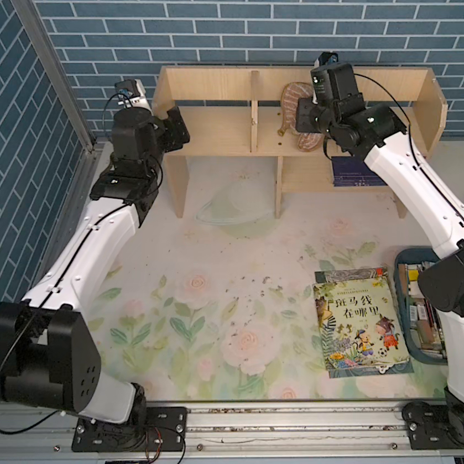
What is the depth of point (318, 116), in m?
0.71
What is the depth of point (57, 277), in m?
0.47
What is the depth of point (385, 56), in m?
1.06
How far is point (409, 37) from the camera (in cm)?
101.3
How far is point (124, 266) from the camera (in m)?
0.97
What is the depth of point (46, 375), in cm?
42.5
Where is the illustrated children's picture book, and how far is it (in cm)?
(363, 336), 85.0 cm
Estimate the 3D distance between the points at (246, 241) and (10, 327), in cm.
62.7
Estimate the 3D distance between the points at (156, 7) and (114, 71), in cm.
23.0
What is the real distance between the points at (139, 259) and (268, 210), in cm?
33.9
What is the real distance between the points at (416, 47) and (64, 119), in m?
0.97
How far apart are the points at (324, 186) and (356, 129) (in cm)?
38.7
